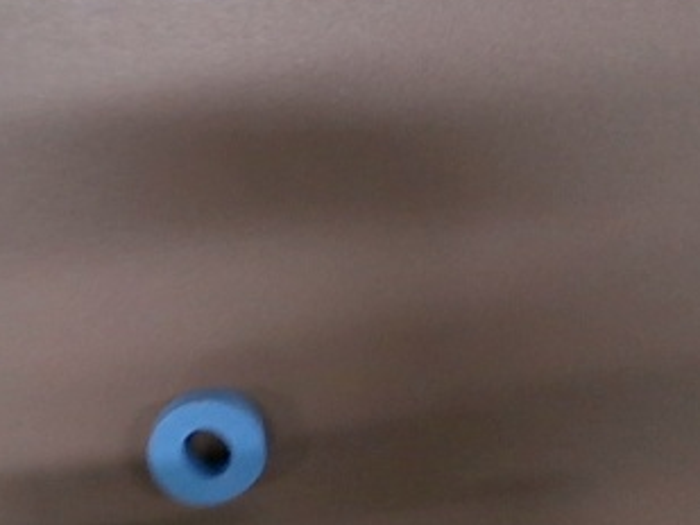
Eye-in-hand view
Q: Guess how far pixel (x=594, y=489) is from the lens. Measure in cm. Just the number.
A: 20.6
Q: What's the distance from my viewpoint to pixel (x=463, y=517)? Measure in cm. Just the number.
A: 20.4
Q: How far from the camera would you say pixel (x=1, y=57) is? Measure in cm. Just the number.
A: 16.7
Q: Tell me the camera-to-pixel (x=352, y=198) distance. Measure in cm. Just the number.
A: 18.2
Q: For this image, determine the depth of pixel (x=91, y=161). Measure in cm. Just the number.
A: 17.4
